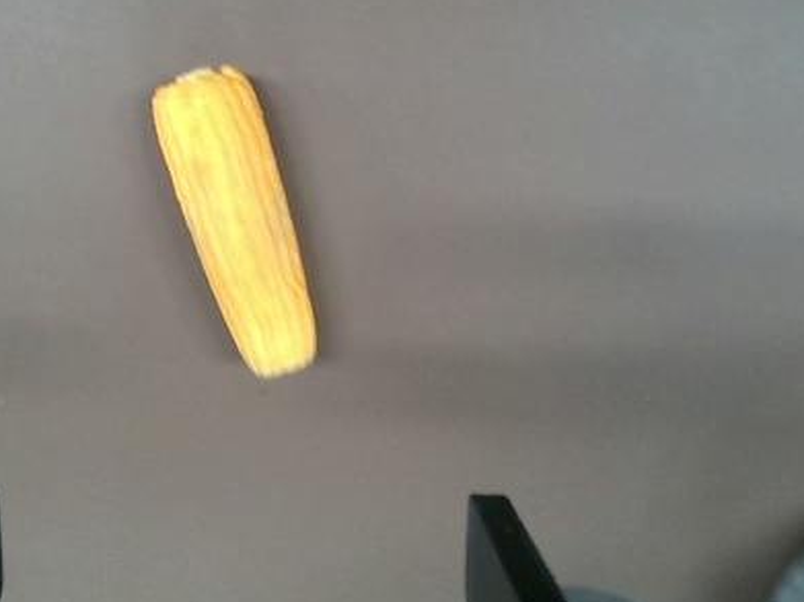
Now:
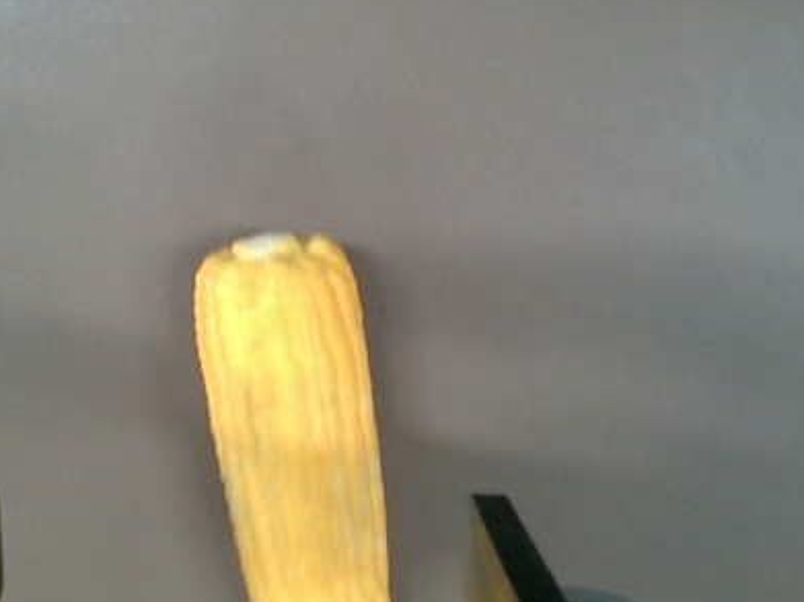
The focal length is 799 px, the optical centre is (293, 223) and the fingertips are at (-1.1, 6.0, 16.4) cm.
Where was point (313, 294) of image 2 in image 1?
[225, 96]
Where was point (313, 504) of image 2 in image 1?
[245, 227]
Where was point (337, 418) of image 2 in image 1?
[253, 172]
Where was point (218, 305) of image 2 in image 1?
[168, 111]
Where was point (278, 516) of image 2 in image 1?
[224, 238]
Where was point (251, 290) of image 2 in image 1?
[186, 97]
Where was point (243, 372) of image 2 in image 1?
[189, 149]
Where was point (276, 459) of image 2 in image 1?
[218, 201]
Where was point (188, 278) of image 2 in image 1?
[149, 112]
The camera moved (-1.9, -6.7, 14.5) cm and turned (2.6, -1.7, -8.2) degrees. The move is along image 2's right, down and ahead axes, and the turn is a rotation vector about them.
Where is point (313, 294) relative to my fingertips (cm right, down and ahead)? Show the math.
Same point in image 1: (225, 96)
Lens distortion: small
Corrected for the turn = (225, 96) rotated by (-2.6, 1.7, 8.2) degrees = (265, 126)
Shift in y = 126 − 294 = -168 px
Pixels from centre = 126 − 223 = -97 px
Depth = (focal length × move down − pixels from centre × move ahead) / shift = (799 × (-6.7) − (-97) × 14.5) / (-168) = (-5353.3 − (-1406.5)) / (-168) = -3946.8 / (-168) = 23.5 cm
Right of the camera = (x − centre x) × depth / focal length = (313 − 293) × 23.5 / 799 = 0.6 cm
Down from the camera = (y − centre y) × depth / focal length = (294 − 223) × 23.5 / 799 = 2.1 cm
From the fingertips = (right, down, depth) − fingertips = (0.6, 2.1, 23.5) − (-1.1, 6.0, 16.4) = (1.7, -3.9, 7.1) cm
Between the fingers? no
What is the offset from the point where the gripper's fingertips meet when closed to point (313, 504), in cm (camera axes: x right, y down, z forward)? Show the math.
Same point in image 1: (245, 227)
Lens distortion: small
Corrected for the turn = (245, 227) rotated by (-2.6, 1.7, 8.2) degrees = (266, 258)
Shift in y = 258 − 504 = -246 px
Pixels from centre = 258 − 223 = 35 px
Depth = (focal length × move down − pixels from centre × move ahead) / shift = (799 × (-6.7) − 35 × 14.5) / (-246) = (-5353.3 − 507.5) / (-246) = -5860.8 / (-246) = 23.8 cm
Right of the camera = (x − centre x) × depth / focal length = (313 − 293) × 23.8 / 799 = 0.6 cm
Down from the camera = (y − centre y) × depth / focal length = (504 − 223) × 23.8 / 799 = 8.4 cm
From the fingertips = (right, down, depth) − fingertips = (0.6, 8.4, 23.8) − (-1.1, 6.0, 16.4) = (1.7, 2.4, 7.4) cm
Between the fingers? no
